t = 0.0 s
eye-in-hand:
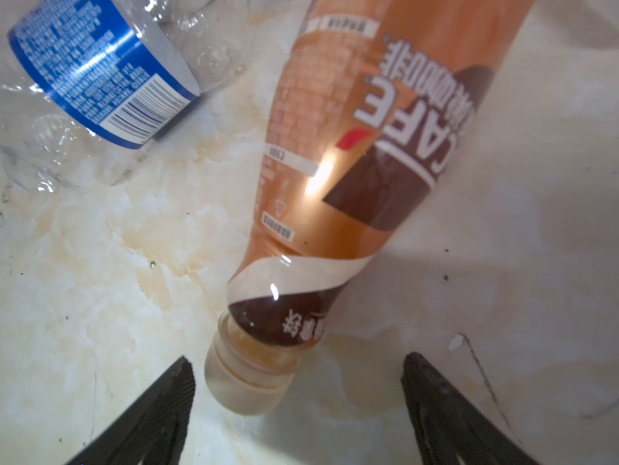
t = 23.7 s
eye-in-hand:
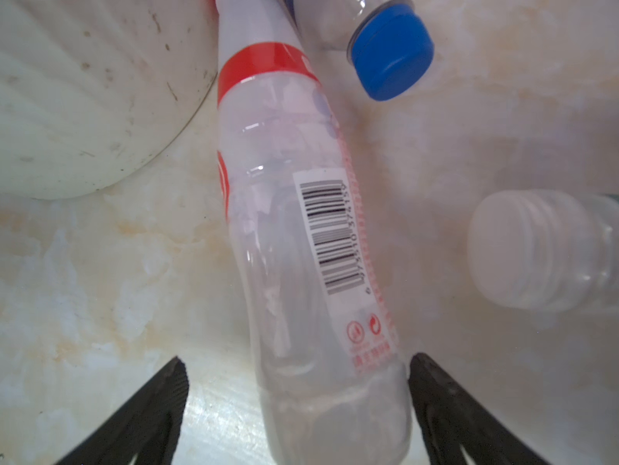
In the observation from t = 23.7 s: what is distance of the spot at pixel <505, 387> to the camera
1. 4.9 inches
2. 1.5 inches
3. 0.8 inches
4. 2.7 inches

1. 4.9 inches

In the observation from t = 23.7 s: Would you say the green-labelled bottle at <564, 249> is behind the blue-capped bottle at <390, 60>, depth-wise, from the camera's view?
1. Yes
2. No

2. No

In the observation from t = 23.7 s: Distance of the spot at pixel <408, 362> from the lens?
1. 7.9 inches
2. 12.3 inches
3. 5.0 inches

3. 5.0 inches

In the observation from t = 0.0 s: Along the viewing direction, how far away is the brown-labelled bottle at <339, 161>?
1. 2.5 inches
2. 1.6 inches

1. 2.5 inches

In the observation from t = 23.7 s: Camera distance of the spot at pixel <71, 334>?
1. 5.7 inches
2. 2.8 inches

1. 5.7 inches

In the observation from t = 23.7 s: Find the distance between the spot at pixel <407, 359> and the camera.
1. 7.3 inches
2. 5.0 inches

2. 5.0 inches

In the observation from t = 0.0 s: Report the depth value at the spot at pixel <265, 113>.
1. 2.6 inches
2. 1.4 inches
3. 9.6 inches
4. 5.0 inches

4. 5.0 inches

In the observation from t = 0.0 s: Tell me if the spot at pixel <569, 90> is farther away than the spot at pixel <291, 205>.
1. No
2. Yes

2. Yes

